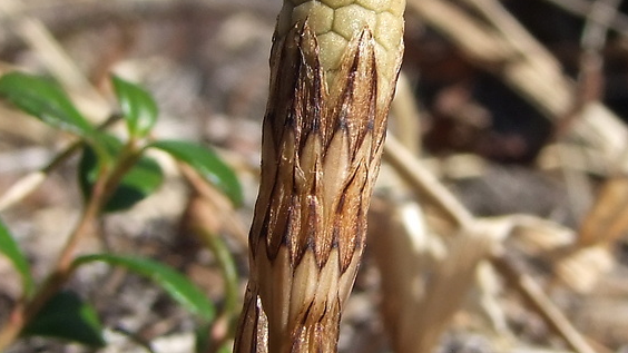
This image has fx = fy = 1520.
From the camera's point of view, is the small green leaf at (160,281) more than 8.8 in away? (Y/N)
N

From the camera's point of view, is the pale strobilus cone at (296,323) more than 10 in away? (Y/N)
N

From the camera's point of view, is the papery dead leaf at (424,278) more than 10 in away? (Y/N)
N

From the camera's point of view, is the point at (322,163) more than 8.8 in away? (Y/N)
N

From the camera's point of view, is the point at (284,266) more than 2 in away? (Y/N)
Y

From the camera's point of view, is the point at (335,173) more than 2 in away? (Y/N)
Y

